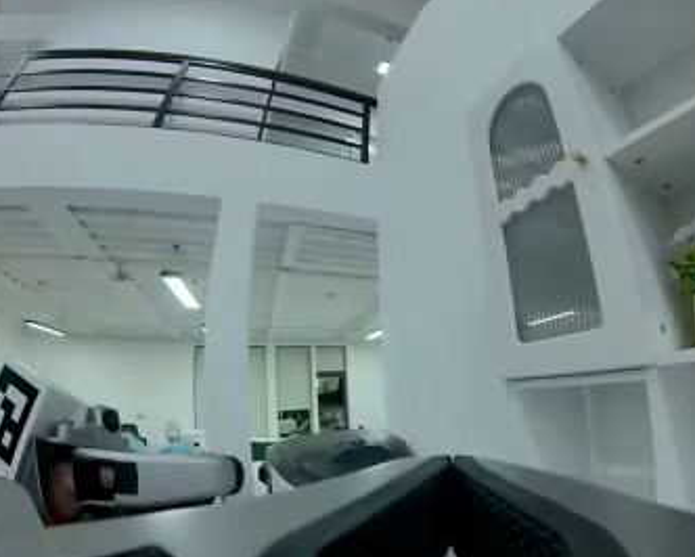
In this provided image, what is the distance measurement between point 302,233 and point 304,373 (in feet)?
9.400

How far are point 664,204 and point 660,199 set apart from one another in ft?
0.050

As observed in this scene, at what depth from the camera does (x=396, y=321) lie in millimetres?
1694

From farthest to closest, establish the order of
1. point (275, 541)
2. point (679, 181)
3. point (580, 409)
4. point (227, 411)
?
1. point (227, 411)
2. point (580, 409)
3. point (679, 181)
4. point (275, 541)

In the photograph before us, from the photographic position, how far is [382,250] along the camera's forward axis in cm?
205.1

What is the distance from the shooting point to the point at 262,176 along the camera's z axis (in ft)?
6.678

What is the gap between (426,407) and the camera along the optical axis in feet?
4.225

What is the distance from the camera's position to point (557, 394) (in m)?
0.523

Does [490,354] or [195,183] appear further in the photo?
[195,183]

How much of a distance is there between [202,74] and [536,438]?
3.177 meters

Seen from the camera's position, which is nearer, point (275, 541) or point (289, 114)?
point (275, 541)

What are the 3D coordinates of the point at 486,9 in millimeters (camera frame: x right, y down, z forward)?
(516, -1234, 1108)

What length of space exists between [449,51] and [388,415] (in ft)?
6.570

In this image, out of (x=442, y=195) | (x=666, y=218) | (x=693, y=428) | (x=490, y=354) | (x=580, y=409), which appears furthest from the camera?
(x=442, y=195)

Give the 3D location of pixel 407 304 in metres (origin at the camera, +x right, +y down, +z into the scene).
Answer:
(0.292, 0.130, 1.573)

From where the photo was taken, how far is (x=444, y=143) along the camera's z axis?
1342 mm

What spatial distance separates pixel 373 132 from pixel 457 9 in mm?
1274

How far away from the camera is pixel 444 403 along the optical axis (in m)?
1.135

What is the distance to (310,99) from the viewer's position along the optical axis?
260.6cm

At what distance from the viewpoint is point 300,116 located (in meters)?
2.543

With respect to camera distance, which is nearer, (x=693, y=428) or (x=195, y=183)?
(x=693, y=428)

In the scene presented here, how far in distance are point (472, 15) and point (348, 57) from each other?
8.728 feet

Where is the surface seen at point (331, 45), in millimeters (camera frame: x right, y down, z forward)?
(-336, -2647, 3347)
